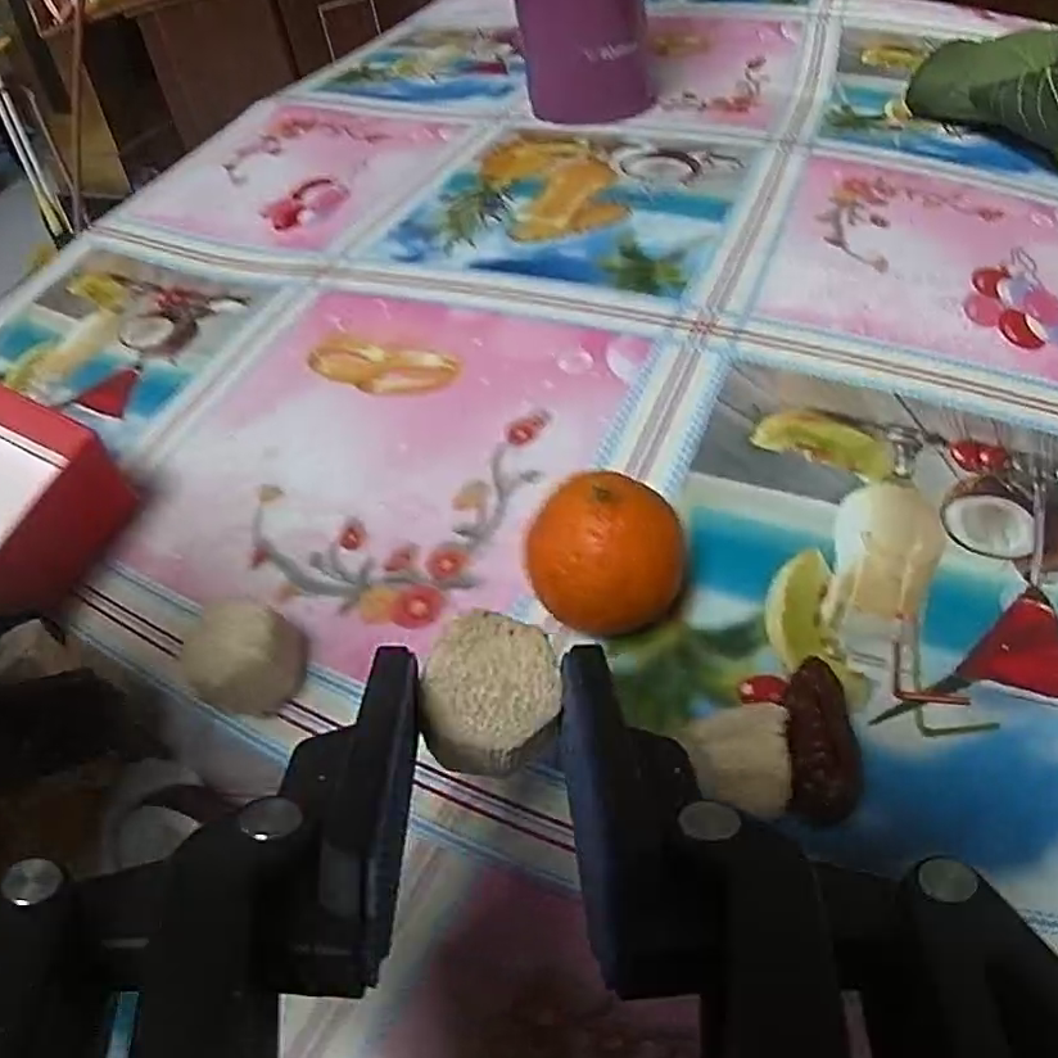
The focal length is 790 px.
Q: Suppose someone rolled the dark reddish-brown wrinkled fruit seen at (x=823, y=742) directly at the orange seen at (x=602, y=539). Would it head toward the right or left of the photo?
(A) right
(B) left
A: (B)
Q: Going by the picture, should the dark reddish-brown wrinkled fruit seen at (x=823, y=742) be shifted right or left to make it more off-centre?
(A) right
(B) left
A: (A)
